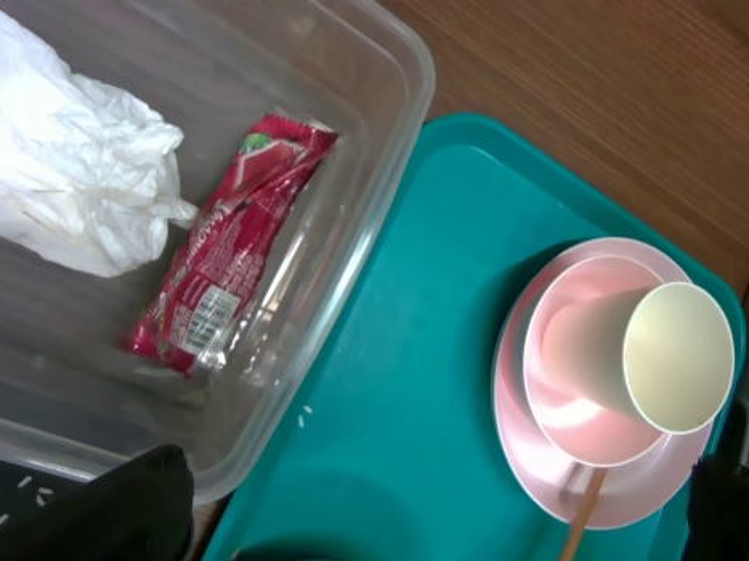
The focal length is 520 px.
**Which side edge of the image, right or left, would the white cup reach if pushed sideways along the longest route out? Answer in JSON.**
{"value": "left"}

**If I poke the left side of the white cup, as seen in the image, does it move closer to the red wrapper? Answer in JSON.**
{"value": "no"}

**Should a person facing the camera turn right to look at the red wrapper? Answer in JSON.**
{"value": "yes"}

